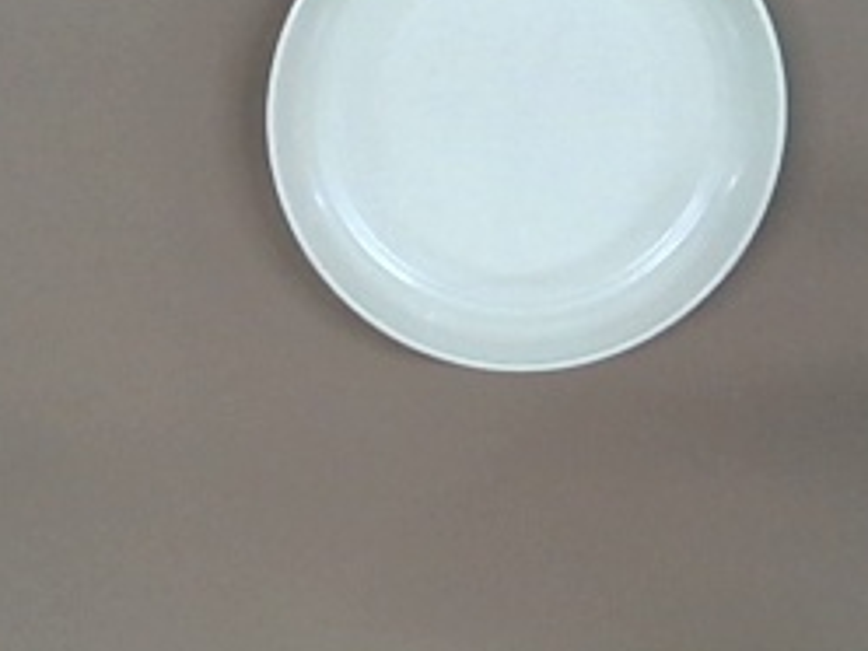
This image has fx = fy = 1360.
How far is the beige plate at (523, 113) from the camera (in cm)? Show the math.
Real size ≈ 19.9 cm
Edge pixels: (264, 115), (789, 115)
Apparent size = 789 − 264 = 525 px
Distance = focal length × real size / apparent size = 1360 × 19.9 / 525 = 51.6 cm
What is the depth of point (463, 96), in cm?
53.1
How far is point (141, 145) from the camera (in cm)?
54.1
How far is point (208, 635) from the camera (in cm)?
60.5
